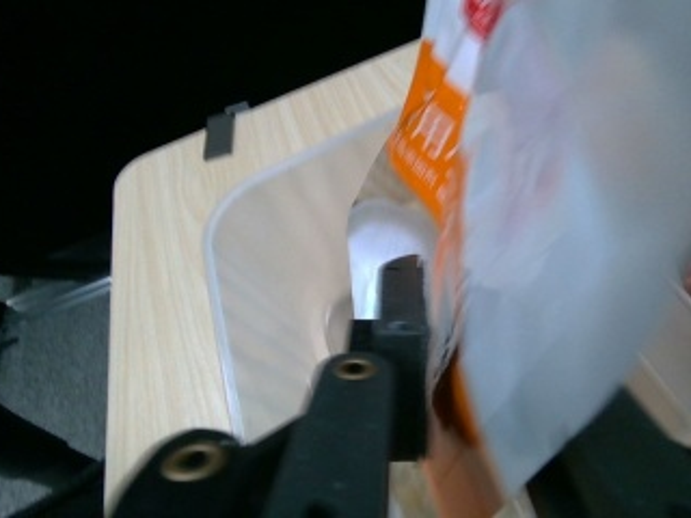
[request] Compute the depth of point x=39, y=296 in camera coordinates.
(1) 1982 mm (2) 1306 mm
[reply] (2) 1306 mm
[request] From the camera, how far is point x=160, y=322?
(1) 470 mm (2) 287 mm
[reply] (2) 287 mm
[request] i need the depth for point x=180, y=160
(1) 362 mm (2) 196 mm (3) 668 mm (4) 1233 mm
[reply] (1) 362 mm
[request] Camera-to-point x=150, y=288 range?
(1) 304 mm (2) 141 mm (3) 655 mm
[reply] (1) 304 mm
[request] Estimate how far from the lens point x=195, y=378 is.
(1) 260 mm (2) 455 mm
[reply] (1) 260 mm
